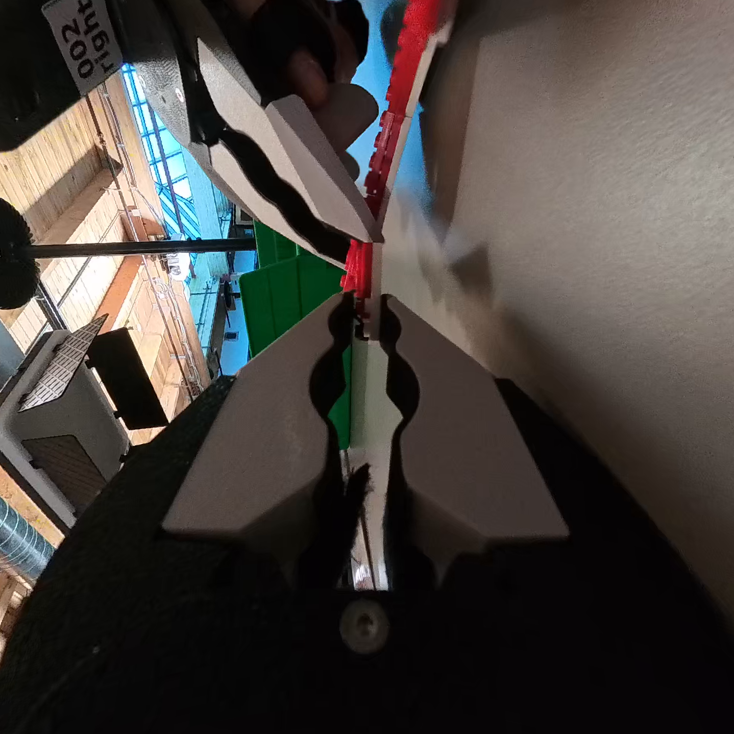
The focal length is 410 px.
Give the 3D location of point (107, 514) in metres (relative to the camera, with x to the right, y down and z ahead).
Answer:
(-0.042, 0.023, 0.067)

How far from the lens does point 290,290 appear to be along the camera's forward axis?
37.0cm

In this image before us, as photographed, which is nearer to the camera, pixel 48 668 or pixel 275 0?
pixel 48 668

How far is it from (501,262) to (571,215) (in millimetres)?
29

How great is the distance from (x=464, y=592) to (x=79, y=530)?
58 millimetres

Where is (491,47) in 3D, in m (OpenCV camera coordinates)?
(0.032, -0.083, 0.101)

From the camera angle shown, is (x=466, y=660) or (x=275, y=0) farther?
(x=275, y=0)

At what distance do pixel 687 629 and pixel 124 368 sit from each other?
776 millimetres

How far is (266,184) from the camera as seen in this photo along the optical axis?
0.186 meters

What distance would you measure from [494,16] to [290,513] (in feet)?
0.406

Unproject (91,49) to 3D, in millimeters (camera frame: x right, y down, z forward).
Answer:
(-124, -144, 173)

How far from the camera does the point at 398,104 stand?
0.125m

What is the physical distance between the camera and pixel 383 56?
0.207 metres

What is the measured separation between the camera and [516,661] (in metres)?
0.050

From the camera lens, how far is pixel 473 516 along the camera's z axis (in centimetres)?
6.8

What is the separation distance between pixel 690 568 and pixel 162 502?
82 millimetres

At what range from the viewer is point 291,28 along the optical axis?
14.7 cm

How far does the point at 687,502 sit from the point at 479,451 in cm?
3.1

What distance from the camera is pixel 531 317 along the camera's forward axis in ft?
0.317

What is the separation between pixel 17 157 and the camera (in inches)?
149.88
